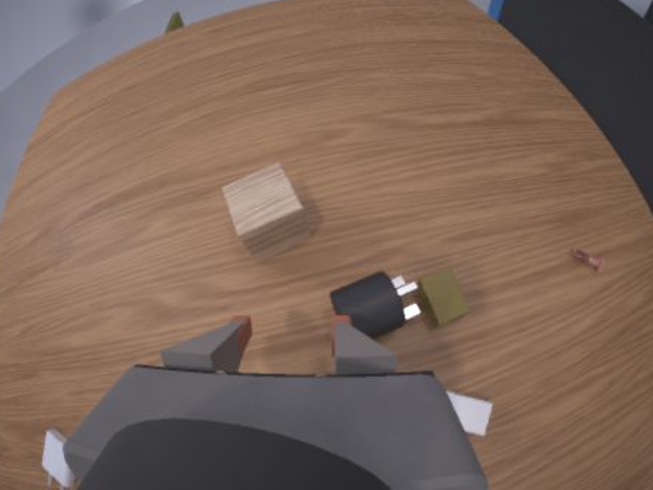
The block at x=441, y=298 has a depth from the camera of 20cm.
The surface at x=416, y=143 has a depth from the camera of 28cm.
The surface at x=105, y=317 has a depth from the camera of 23cm.
The plug at x=374, y=304 has a depth from the camera of 18cm.
The cube at x=266, y=213 has a depth from the camera of 21cm.
The charger at x=57, y=461 has a depth from the camera of 16cm.
The photo places the bolt at x=588, y=259 at a depth of 21cm.
Of the two, the surface at x=563, y=380 and the surface at x=403, y=438, the farther is the surface at x=563, y=380.
